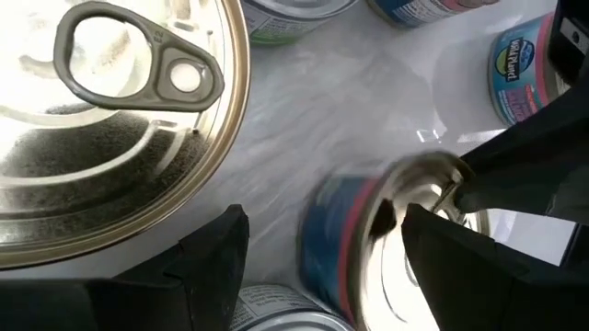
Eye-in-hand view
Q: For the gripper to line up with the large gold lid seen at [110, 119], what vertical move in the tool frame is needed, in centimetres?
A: up 4.4 cm
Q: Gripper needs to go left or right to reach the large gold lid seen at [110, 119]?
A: left
